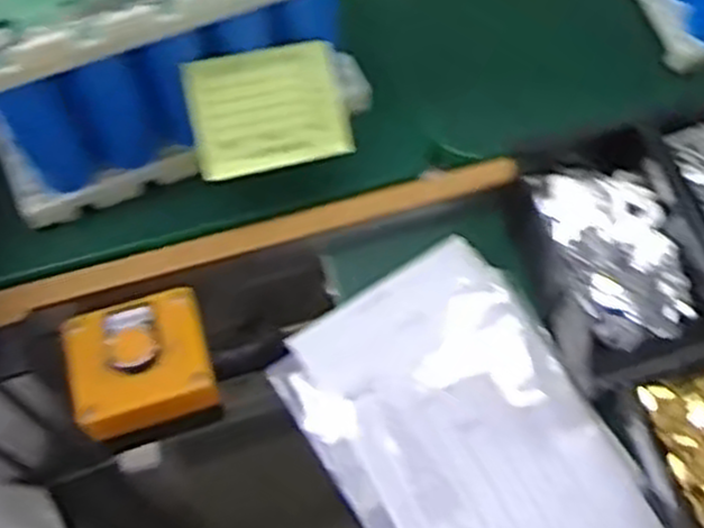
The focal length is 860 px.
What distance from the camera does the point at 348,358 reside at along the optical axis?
0.57 metres

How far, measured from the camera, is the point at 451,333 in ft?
1.91

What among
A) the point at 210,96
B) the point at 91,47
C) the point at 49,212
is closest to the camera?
the point at 91,47

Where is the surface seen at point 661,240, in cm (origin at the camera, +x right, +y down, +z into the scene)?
(22.2, -1.6, 59.5)

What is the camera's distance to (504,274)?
0.60 metres

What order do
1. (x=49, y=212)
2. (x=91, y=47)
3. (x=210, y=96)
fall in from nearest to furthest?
1. (x=91, y=47)
2. (x=210, y=96)
3. (x=49, y=212)

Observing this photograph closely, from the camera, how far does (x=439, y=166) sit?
2.012 ft

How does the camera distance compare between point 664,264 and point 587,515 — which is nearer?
point 587,515

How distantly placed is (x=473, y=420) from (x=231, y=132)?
0.793ft

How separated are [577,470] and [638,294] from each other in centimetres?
12.5

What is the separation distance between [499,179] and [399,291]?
105 mm

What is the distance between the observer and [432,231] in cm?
61.5

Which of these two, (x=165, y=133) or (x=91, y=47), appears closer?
(x=91, y=47)

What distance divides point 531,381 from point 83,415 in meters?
0.28

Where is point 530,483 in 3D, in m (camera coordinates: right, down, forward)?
(0.115, 0.140, 0.547)

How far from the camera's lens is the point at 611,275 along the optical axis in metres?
0.58

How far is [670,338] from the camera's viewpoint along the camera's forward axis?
0.55 m

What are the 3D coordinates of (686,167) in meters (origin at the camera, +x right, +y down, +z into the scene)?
(0.236, -0.067, 0.582)

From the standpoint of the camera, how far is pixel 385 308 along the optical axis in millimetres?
590

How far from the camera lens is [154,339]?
0.54 meters

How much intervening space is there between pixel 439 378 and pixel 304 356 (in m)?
0.09

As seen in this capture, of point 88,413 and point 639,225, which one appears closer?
point 88,413

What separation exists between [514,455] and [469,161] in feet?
0.68
